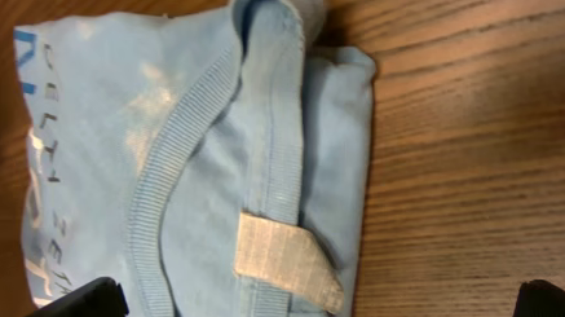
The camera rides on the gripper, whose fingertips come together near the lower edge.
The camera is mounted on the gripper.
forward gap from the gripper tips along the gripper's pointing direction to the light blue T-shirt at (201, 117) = 3.6 in
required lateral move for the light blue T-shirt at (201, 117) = left
